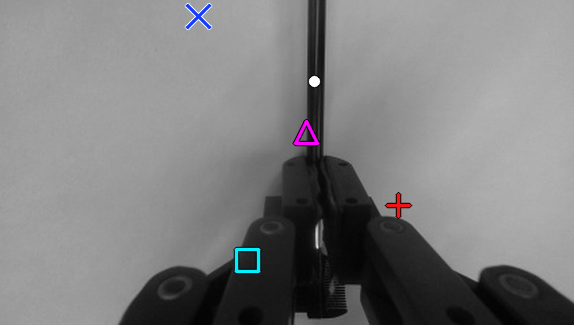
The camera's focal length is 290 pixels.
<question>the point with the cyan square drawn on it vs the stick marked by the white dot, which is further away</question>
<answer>the stick marked by the white dot</answer>
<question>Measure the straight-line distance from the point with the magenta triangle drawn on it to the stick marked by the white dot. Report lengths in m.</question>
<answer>0.019 m</answer>
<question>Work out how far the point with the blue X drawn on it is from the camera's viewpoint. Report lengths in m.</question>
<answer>0.101 m</answer>
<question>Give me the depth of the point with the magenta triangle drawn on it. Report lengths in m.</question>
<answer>0.110 m</answer>
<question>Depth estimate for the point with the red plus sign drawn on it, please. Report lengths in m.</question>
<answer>0.121 m</answer>
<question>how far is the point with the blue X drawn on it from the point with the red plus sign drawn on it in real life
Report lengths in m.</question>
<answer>0.104 m</answer>
